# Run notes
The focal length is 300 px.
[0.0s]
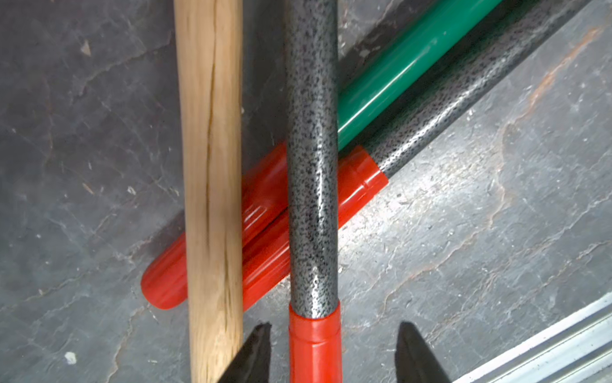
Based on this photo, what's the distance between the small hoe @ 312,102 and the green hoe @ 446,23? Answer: Approximately 0.075m.
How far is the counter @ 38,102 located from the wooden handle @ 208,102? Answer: Approximately 0.100m.
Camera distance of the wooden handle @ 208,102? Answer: Approximately 0.121m.
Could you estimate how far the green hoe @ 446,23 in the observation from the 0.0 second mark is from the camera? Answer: Approximately 0.130m.
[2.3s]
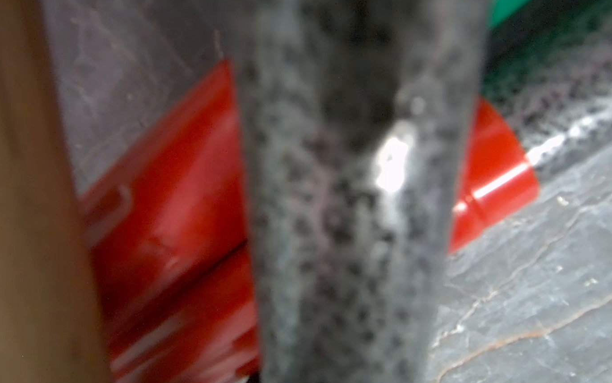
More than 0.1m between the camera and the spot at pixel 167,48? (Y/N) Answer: N.
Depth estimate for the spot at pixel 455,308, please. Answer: Approximately 0.091m.
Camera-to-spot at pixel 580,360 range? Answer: Approximately 0.101m.
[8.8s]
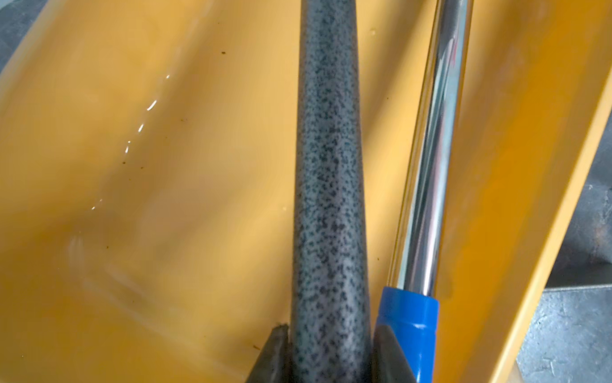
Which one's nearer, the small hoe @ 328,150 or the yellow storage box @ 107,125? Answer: The small hoe.
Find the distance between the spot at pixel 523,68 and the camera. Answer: Approximately 0.194m.
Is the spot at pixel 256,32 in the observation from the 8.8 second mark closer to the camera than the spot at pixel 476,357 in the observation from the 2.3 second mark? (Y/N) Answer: N.
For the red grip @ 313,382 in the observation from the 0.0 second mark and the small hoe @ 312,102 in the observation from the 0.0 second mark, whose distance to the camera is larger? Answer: The red grip.
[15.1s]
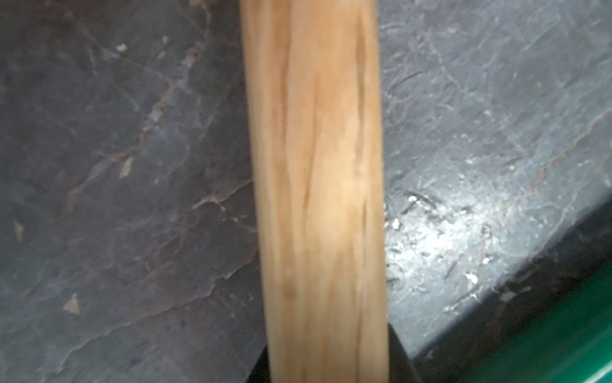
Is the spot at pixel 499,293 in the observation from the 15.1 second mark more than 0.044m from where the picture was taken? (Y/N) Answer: Y.
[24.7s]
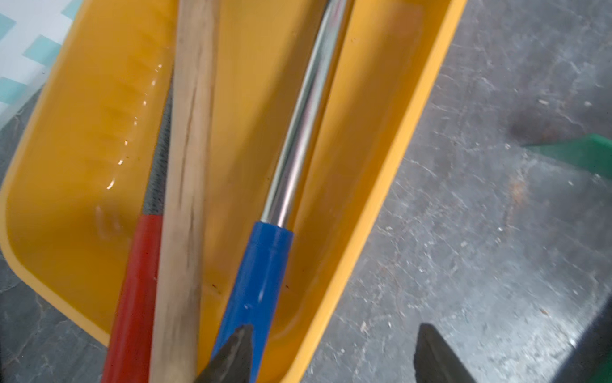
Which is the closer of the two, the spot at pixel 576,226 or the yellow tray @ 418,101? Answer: The yellow tray @ 418,101.
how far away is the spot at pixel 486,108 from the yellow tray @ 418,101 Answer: Approximately 0.096m.
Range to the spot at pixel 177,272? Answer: Approximately 0.177m.
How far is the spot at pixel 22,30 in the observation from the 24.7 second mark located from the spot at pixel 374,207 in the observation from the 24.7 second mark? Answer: Approximately 0.393m.
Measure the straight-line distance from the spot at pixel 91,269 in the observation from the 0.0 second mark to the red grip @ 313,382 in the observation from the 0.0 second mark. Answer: Approximately 0.136m.
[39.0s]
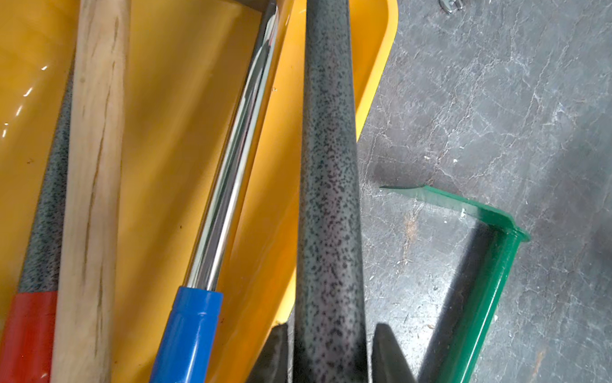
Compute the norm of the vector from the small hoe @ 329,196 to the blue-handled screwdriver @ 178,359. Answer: Approximately 0.124m.
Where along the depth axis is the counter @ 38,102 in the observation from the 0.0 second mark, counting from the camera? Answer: Approximately 0.157m.
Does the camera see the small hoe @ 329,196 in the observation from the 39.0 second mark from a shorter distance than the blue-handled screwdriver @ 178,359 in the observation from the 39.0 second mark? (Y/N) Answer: Y.
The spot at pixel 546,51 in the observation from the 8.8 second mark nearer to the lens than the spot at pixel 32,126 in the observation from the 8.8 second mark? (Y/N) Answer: N.
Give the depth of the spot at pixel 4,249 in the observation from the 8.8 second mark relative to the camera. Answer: Approximately 0.157m.
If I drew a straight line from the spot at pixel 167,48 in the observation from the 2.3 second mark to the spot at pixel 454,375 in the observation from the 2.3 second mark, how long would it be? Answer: Approximately 0.126m.
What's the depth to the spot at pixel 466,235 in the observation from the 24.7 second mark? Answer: Approximately 0.217m.
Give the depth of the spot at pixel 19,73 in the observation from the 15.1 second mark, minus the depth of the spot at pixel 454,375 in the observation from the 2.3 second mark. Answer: -0.024m.
